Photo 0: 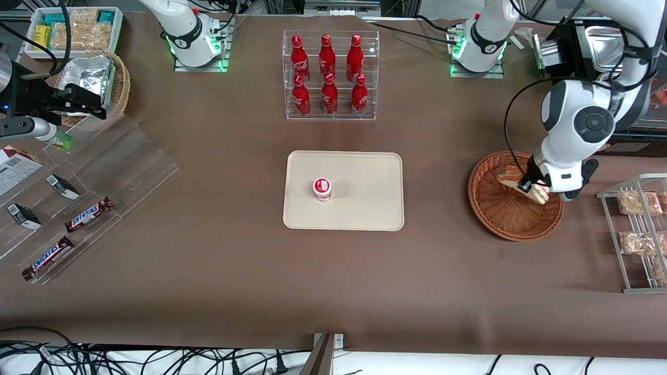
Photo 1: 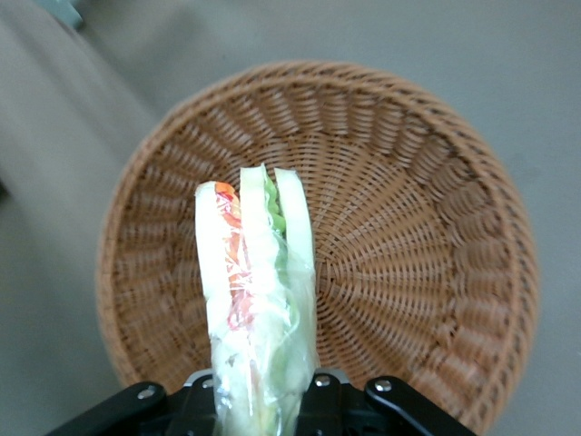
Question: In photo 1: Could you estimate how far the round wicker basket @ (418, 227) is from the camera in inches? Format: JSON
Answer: {"result_in": 10.4}

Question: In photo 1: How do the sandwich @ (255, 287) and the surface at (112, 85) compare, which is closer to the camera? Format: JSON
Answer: {"result": "sandwich @ (255, 287)"}

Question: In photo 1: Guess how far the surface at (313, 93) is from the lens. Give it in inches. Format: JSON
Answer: {"result_in": 9.4}

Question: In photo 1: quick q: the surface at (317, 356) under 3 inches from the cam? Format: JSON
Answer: {"result": false}

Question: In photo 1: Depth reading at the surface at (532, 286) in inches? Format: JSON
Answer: {"result_in": 8.4}

